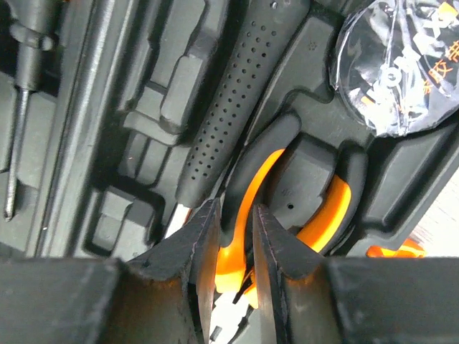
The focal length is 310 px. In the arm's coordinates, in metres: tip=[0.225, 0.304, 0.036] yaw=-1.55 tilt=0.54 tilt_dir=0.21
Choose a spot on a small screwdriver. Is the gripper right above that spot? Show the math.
Small screwdriver: at (31, 30)
Going straight down, the gripper lands at: (234, 208)
Offset right in the picture ≈ -0.081 m
Offset up in the picture ≈ 0.078 m
Picture right, in the arm's axes = (cos(yaw), sin(yaw)) = (cos(-1.55), sin(-1.55)) = (0.021, -1.000)
Picture up, in the arm's axes = (-sin(yaw), cos(yaw)) = (1.000, 0.021)
Move = offset right · picture right + offset up · picture up = -0.081 · (0.021, -1.000) + 0.078 · (1.000, 0.021) = (0.076, 0.083) m
Target = tip + move = (0.225, 0.304) + (0.076, 0.083) = (0.301, 0.387) m
Length of the move = √(0.076² + 0.083²) = 0.113 m
Lined up (within 0.02 m)? 0.113 ≥ 0.02, so no
